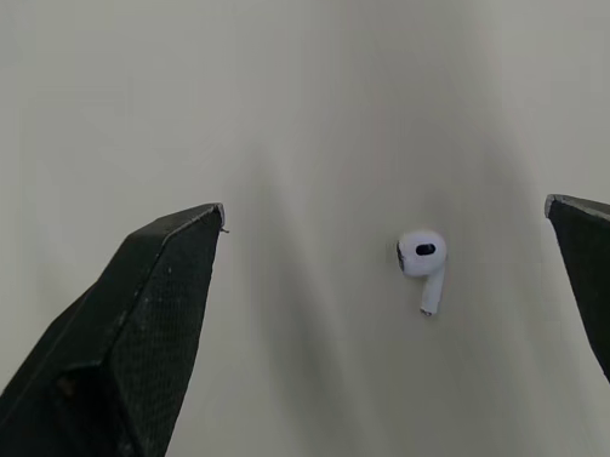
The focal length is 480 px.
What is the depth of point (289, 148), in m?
0.15
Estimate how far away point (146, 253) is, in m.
0.07
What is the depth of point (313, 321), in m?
0.15
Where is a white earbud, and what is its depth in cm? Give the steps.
Location: (421, 250)
Edges: (404, 273), (444, 273)
Size in the image = 444 - 404 = 40 px
Real size: about 1.3 cm
Depth = focal length * real size / size in the image = 480 * 1.3 / 40 = 15.6 cm
